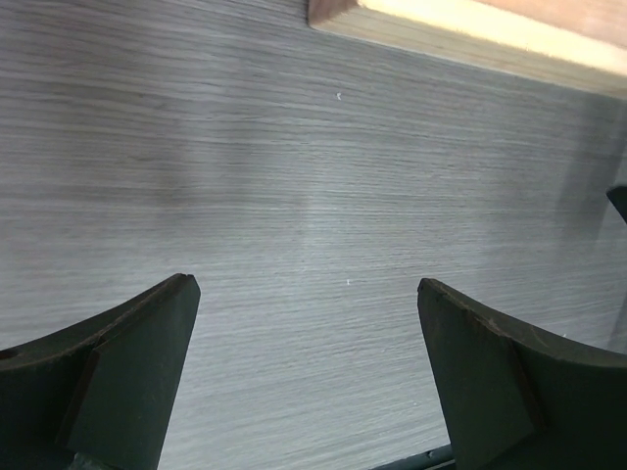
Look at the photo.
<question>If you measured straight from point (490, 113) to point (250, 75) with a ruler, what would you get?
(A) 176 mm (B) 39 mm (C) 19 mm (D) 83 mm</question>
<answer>(A)</answer>
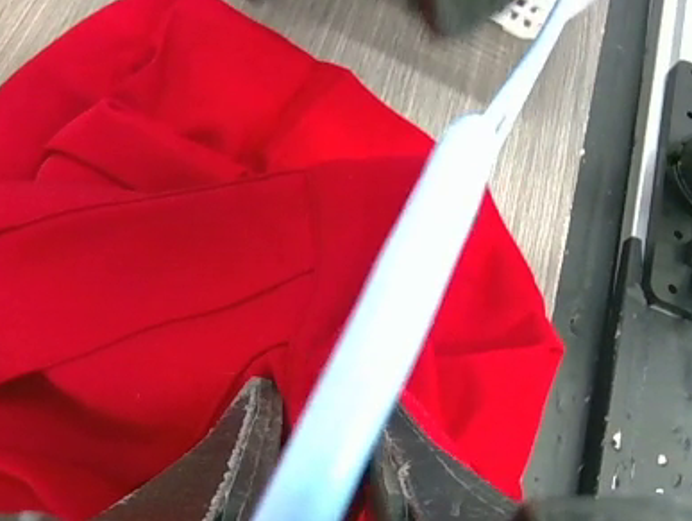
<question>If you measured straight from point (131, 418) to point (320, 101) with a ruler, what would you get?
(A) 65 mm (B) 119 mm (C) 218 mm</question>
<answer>(C)</answer>
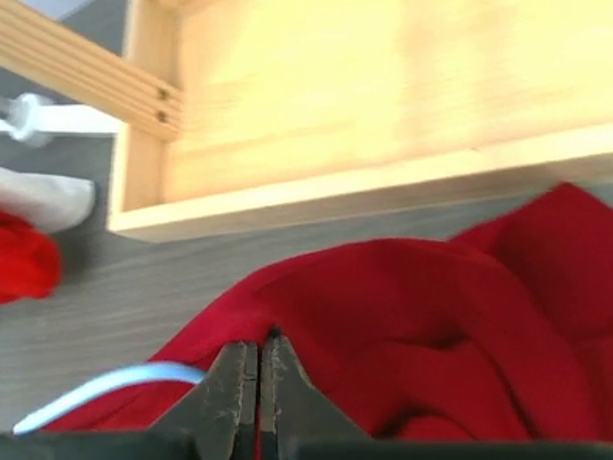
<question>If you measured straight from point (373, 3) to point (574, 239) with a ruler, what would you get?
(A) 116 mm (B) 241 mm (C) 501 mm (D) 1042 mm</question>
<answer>(B)</answer>
